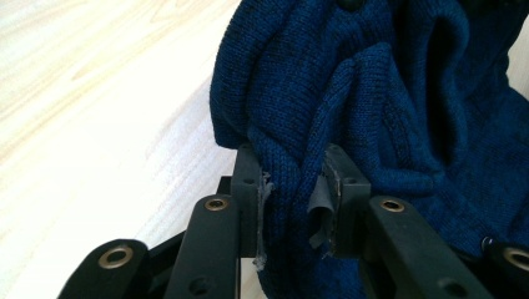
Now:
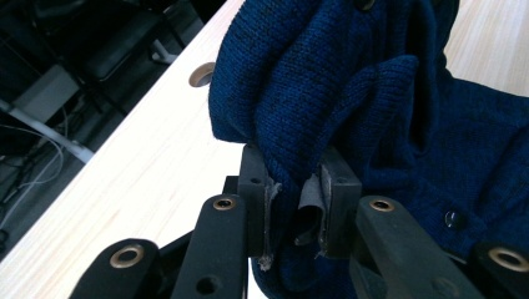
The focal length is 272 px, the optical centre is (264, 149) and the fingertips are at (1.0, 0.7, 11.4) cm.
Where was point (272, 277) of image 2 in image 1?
[345, 223]
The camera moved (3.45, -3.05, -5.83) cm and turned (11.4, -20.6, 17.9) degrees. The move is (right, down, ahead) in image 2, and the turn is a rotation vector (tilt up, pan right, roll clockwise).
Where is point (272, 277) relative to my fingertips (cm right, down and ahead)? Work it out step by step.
Match in image 1: (345, 223)
Lens distortion: small
Corrected for the turn = (345, 223) rotated by (-11.4, 20.6, -17.9) degrees = (519, 253)
Shift in x = 519 − 272 = 247 px
Pixels from centre = 519 − 264 = 255 px
Depth = (focal length × move right − pixels from centre × move ahead) ÷ shift = (272 × 3.45 − 255 × (-5.83)) ÷ 247 = (938.4 − (-1486.65)) ÷ 247 = 2425.05 ÷ 247 = 9.8 cm
Right of the camera = (x − centre x) × depth ÷ focal length = (272 − 264) × 9.8 ÷ 272 = 0.3 cm
Down from the camera = (y − centre y) × depth ÷ focal length = (277 − 149) × 9.8 ÷ 272 = 4.6 cm
From the fingertips = (right, down, depth) − fingertips = (0.3, 4.6, 9.8) − (1.0, 0.7, 11.4) = (-0.7, 3.9, -1.6) cm
Is that point where the fingertips would close? no
